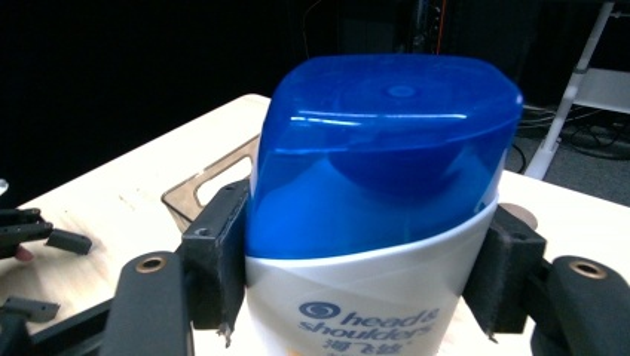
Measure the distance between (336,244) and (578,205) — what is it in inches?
16.23

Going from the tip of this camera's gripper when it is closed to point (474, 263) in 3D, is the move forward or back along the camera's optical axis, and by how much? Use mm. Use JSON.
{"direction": "back", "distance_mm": 32}

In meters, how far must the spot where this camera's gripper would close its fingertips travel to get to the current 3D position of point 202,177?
0.274

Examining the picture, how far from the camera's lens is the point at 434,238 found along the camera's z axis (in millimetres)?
63

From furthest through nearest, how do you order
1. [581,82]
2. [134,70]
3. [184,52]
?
[581,82]
[184,52]
[134,70]

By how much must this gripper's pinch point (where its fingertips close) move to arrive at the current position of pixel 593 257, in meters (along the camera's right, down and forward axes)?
(0.256, 0.069, 0.192)

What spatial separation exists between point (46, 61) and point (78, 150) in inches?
9.33

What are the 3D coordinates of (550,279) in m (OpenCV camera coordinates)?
(0.046, 0.020, 0.062)

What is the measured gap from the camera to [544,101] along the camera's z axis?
1.646 metres

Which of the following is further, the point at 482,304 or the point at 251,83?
the point at 251,83

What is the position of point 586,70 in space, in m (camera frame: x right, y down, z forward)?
(0.990, -0.392, 1.169)

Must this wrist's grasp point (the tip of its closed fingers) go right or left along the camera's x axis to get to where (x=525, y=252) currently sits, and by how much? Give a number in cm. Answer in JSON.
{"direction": "right", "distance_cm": 3.6}

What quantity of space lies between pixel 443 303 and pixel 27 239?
16.82 inches

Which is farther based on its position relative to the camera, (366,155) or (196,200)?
(196,200)

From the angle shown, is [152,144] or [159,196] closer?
[159,196]

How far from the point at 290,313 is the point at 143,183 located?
1.552ft

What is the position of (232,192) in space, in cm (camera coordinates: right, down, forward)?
(-2.3, 0.4, 9.0)

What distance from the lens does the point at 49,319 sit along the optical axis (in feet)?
1.005

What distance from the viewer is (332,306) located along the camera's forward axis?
70mm

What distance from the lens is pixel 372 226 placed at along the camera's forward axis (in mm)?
61

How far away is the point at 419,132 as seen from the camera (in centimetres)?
5.4

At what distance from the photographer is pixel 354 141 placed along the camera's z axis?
0.180 ft

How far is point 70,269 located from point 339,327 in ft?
1.352

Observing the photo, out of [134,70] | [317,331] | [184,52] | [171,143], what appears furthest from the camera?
[184,52]

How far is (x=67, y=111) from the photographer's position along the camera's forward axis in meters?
0.835

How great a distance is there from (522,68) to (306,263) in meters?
1.392

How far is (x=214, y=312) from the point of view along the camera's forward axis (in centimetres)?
7.2
